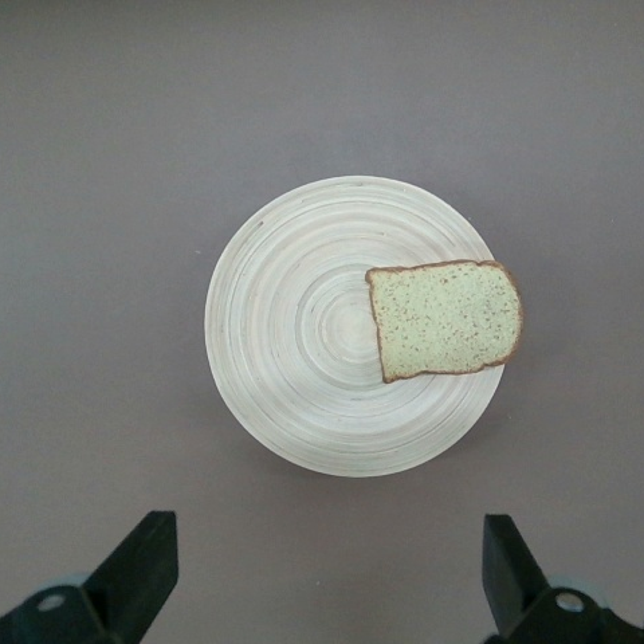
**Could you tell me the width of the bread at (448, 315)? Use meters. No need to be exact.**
0.14 m.

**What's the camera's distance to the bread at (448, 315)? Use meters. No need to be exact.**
0.50 m.

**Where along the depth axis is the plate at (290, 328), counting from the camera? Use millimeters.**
538 mm.

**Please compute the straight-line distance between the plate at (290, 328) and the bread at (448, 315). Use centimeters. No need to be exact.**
16 cm.

